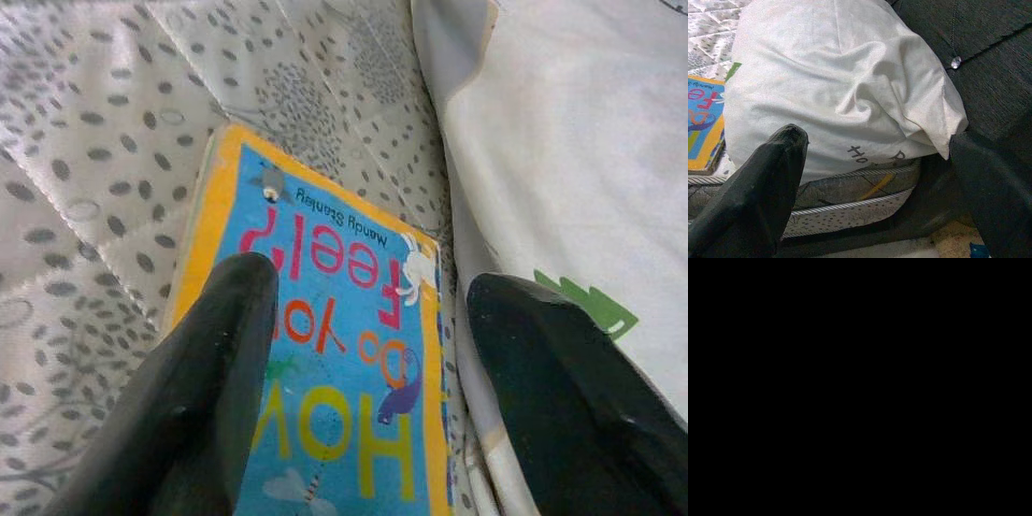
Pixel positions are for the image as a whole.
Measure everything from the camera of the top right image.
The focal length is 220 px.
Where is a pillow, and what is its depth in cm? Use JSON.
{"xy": [844, 86], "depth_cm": 27.3}
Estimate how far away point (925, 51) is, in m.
0.330
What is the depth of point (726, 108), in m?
0.299
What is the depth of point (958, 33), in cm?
33.3
